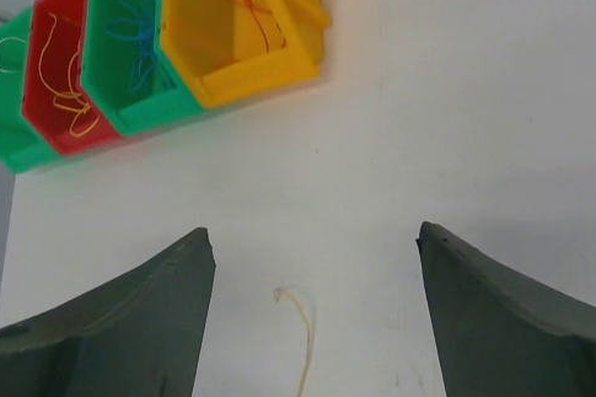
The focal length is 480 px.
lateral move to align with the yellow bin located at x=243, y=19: 0.071 meters left
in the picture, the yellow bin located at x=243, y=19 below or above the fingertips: above
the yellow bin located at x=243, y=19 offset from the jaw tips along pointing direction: 0.321 meters
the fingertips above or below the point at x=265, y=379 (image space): above
